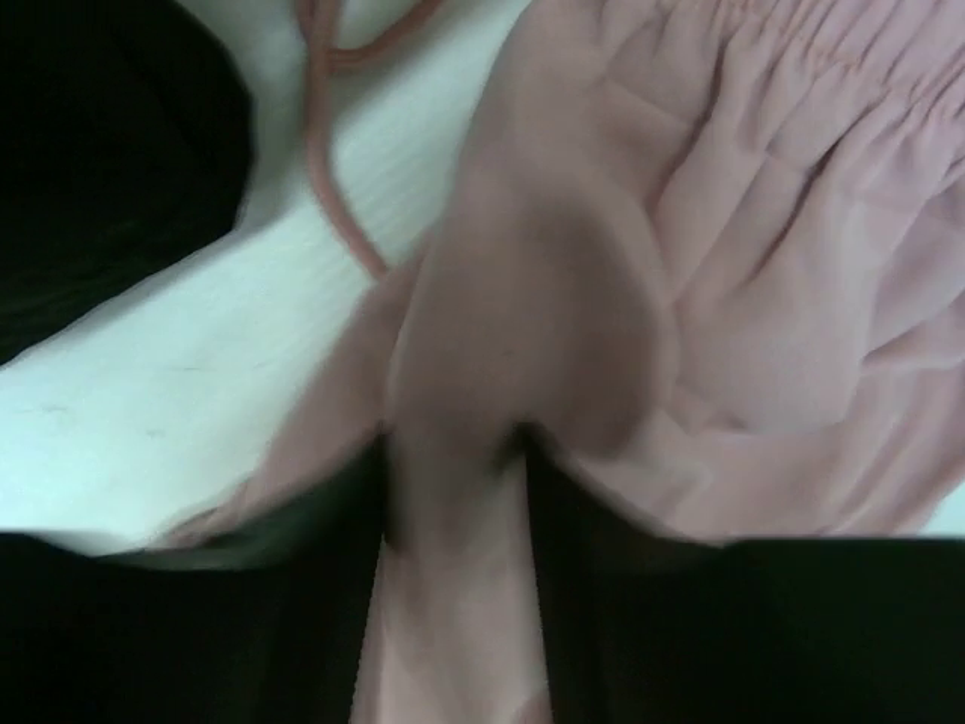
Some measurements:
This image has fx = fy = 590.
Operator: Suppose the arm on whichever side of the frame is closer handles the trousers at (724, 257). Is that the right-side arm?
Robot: yes
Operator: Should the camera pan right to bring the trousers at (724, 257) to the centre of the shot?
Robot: yes
